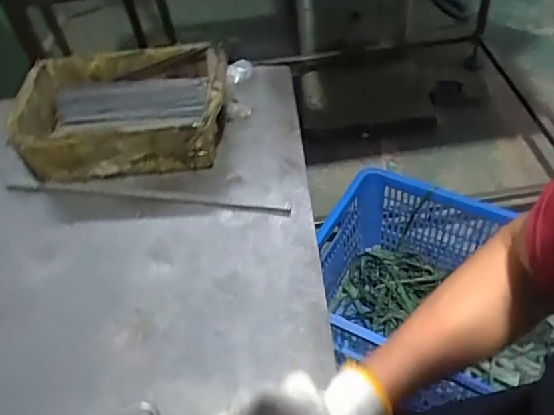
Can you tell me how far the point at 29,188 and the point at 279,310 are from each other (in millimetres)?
353

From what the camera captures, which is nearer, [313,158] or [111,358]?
[111,358]

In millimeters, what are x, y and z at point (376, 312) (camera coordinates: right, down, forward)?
(233, 246, 1184)

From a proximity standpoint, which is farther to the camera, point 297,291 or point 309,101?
point 309,101

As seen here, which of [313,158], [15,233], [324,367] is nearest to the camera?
[324,367]

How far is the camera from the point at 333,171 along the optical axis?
4.839 ft

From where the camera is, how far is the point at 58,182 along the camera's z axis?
2.036 ft

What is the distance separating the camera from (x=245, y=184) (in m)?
0.608

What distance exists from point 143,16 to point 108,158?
156.1 centimetres

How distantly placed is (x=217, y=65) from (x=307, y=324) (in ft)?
1.180

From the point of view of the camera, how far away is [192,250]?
21.44 inches

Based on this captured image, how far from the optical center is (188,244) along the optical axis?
1.794 feet

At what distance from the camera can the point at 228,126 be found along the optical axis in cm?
68.8

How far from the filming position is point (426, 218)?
1.230 meters

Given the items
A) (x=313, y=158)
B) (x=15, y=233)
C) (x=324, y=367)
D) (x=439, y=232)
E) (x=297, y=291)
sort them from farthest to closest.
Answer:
(x=313, y=158), (x=439, y=232), (x=15, y=233), (x=297, y=291), (x=324, y=367)

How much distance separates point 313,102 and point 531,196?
74.9 cm

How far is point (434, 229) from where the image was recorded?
1.234m

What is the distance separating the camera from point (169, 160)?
625 millimetres

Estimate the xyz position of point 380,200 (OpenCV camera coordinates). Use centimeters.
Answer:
(24.8, -1.8, 121.0)

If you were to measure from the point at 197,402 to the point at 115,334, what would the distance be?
0.349ft

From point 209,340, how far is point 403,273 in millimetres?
833

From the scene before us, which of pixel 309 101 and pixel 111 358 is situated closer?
pixel 111 358

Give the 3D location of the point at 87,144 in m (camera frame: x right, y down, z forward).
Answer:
(-0.214, -0.072, 0.583)
